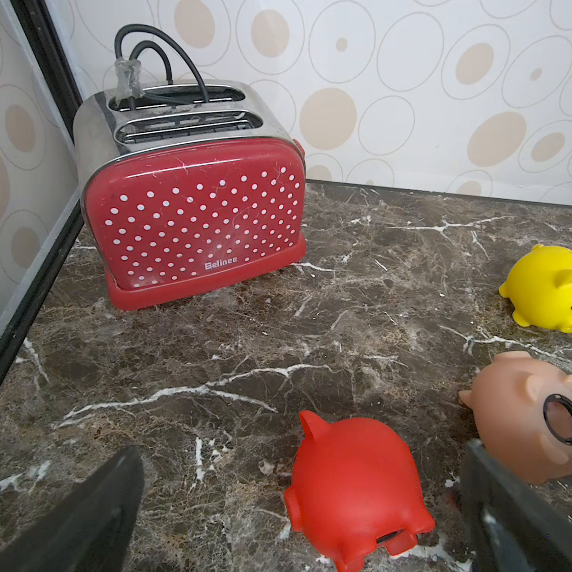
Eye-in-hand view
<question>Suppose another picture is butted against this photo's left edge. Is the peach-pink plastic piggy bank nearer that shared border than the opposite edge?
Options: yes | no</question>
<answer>no</answer>
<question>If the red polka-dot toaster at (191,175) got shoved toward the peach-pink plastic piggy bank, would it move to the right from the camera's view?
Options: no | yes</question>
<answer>yes</answer>
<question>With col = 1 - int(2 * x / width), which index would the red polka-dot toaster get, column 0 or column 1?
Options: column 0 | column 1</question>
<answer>column 1</answer>
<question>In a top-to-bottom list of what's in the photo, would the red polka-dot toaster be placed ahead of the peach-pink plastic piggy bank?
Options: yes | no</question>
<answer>yes</answer>
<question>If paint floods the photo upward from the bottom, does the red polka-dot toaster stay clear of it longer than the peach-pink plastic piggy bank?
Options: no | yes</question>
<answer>yes</answer>
